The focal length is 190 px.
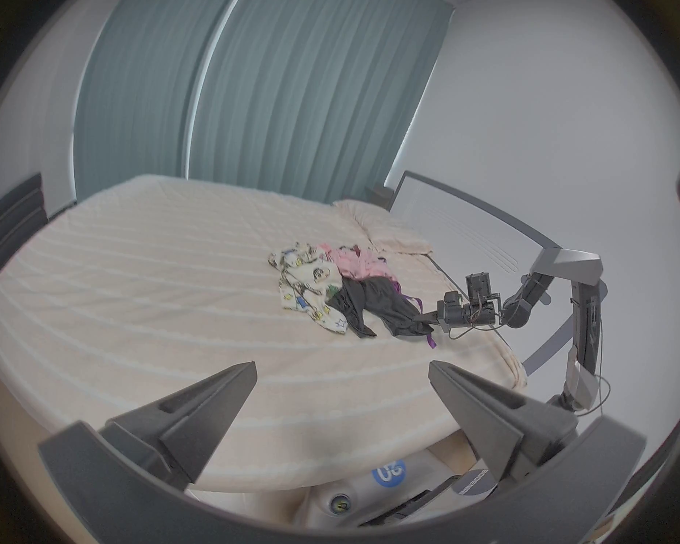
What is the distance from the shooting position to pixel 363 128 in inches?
55.12

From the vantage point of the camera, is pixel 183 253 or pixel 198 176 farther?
pixel 198 176

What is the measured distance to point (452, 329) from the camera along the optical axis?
605 mm

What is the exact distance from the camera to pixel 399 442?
0.882 feet

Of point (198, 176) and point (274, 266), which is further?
point (198, 176)

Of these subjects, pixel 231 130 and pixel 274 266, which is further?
pixel 231 130

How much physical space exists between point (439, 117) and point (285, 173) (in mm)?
1325

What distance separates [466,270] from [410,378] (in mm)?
693

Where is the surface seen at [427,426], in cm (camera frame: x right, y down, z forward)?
(18.2, 32.4, 30.3)

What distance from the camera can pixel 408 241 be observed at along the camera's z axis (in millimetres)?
1030

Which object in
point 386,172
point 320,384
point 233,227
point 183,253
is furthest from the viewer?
point 386,172

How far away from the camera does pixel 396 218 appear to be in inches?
52.62

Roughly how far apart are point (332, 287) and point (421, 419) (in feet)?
1.25

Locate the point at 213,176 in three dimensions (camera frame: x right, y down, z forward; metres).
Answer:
(-1.081, -0.819, 1.326)

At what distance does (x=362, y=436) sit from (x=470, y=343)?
1.730 ft

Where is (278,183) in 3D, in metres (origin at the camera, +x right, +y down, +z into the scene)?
(-0.536, -0.778, 1.520)

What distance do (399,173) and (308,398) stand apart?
1.73 metres

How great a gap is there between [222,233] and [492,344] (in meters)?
1.15

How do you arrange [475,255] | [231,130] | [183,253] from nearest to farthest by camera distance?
[183,253] → [475,255] → [231,130]

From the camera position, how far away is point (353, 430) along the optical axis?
272 millimetres

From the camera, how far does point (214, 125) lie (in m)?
1.08

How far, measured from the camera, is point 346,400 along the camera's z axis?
0.32m

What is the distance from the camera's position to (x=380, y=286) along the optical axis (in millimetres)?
582
